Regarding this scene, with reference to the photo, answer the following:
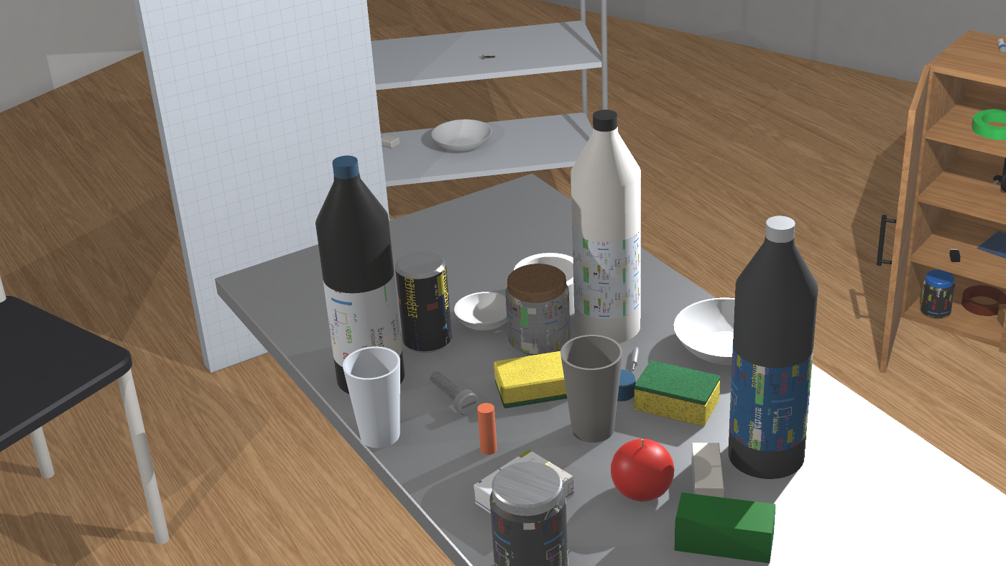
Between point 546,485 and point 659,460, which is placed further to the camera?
point 659,460

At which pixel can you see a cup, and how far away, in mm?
[375, 393], 1647 mm

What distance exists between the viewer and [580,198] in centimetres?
176.6

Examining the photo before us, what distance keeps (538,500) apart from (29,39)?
3.950m

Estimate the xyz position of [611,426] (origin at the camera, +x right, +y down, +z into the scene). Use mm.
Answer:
(130, 171, 1687)

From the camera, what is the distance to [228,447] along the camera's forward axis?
3.186 metres

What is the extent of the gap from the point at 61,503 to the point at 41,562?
18.4 cm

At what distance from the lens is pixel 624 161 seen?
1.747 metres

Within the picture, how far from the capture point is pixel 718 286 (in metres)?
3.663

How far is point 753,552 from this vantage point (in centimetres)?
149.6

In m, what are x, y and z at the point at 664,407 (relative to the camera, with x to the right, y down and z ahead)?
(0.196, 0.151, 1.713)

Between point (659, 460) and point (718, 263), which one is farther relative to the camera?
point (718, 263)

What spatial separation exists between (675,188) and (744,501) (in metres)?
2.670

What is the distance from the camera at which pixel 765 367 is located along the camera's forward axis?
1.536 m

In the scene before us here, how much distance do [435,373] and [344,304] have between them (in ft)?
0.507

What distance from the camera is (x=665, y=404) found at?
1.710 meters

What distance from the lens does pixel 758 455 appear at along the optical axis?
1601mm

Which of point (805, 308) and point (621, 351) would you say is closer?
point (805, 308)
